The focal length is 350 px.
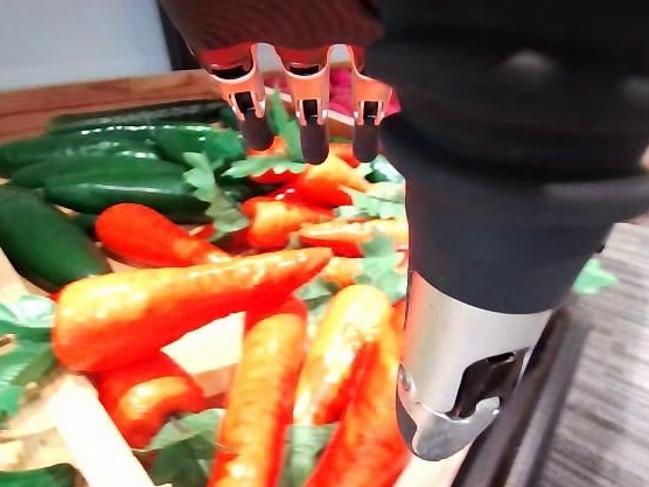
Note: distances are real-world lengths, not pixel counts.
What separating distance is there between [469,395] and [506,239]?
4.3 cm

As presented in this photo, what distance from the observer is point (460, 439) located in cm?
8.9

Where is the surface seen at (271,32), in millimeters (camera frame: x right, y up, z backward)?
(-13, 51, -86)

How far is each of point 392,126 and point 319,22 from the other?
0.034 metres

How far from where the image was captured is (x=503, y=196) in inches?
2.09

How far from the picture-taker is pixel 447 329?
0.075 metres

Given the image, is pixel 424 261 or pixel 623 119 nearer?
pixel 623 119

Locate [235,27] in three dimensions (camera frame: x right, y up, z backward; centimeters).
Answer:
(-2.2, 5.3, -8.8)

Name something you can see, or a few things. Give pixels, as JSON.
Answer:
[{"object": "carrots", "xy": [188, 304]}]

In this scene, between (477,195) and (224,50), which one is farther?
(224,50)

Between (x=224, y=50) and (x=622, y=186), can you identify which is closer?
(x=622, y=186)

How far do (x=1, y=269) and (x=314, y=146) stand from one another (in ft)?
0.645

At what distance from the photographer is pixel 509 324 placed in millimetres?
71

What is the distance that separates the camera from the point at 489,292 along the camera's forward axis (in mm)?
67

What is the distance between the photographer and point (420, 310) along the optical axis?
7.9cm

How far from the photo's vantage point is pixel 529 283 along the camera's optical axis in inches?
2.55

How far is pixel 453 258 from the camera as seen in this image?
6.6 cm
